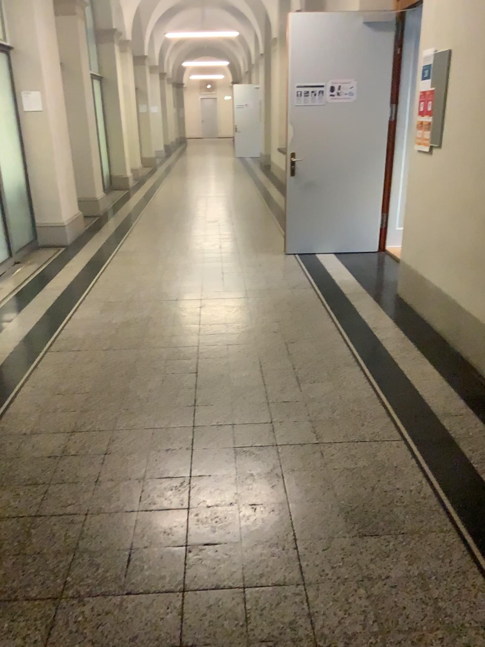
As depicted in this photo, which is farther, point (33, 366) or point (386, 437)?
point (33, 366)

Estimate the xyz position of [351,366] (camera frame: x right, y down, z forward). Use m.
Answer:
(0.68, 0.31, 3.31)

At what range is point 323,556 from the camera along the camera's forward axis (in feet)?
6.24

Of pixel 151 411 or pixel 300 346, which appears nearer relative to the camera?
pixel 151 411

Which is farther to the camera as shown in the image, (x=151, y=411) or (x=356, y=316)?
(x=356, y=316)

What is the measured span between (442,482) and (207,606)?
3.68 ft

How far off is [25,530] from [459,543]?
162cm

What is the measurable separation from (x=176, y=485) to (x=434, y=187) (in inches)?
106

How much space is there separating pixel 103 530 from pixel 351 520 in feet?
3.10

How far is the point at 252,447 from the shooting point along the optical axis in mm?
2531

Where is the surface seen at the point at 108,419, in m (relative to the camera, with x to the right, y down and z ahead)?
(-0.69, 0.53, 2.78)

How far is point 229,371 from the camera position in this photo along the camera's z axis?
327cm

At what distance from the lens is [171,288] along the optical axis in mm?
4777

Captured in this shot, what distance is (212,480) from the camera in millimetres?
2307

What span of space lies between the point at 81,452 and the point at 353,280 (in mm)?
3165

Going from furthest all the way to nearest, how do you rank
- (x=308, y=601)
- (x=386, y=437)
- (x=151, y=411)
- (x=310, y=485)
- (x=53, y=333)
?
(x=53, y=333) → (x=151, y=411) → (x=386, y=437) → (x=310, y=485) → (x=308, y=601)

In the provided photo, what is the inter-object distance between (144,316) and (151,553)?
8.01 ft

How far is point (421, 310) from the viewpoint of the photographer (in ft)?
13.3

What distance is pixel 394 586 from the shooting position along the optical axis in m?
1.77

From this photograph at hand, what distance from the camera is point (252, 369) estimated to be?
10.8ft

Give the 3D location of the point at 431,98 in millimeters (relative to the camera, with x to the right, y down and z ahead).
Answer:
(1312, -1500, 3699)

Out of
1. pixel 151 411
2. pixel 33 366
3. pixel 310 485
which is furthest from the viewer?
pixel 33 366

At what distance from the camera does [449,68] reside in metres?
3.43
